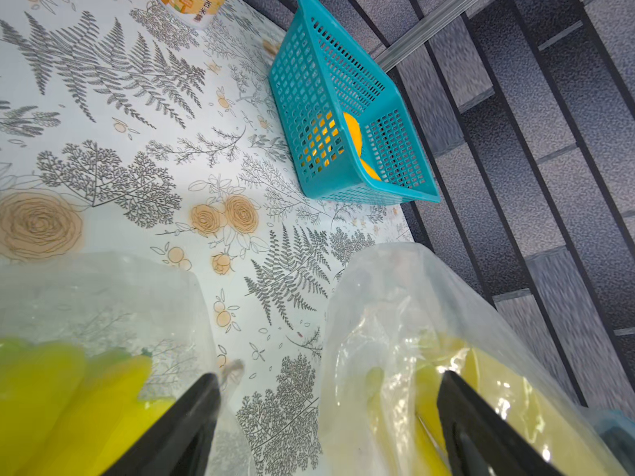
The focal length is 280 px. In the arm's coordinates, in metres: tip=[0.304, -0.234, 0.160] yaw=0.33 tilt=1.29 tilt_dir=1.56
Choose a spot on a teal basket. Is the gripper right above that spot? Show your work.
Teal basket: at (324, 90)
Spot straight below the gripper: (151, 418)
Gap right in the picture ≈ 0.032 m
Gap up in the picture ≈ 0.275 m
Picture right, in the arm's axes = (cos(yaw), sin(yaw)) = (cos(0.33), sin(0.33)) = (0.946, 0.324)
Picture up, in the arm's axes = (-sin(yaw), cos(yaw)) = (-0.324, 0.946)
Move = gap right · picture right + gap up · picture up = 0.032 · (0.946, 0.324) + 0.275 · (-0.324, 0.946) = (-0.059, 0.271) m
Target = tip + move = (0.304, -0.234) + (-0.059, 0.271) = (0.245, 0.037) m
Distance to move = √((-0.059)² + 0.271²) = 0.277 m
Lined up (within 0.02 m)? 0.277 ≥ 0.02, so no
